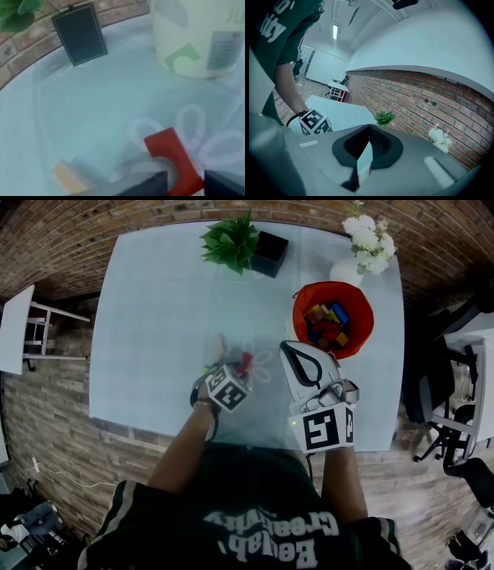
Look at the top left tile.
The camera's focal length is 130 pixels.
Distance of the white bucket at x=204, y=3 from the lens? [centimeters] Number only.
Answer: 11.3
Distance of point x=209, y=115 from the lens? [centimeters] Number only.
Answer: 13.7
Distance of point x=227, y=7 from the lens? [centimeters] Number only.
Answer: 10.2
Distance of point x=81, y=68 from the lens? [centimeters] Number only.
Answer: 32.8
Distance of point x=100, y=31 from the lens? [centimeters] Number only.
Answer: 30.4
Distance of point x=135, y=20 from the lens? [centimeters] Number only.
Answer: 53.7
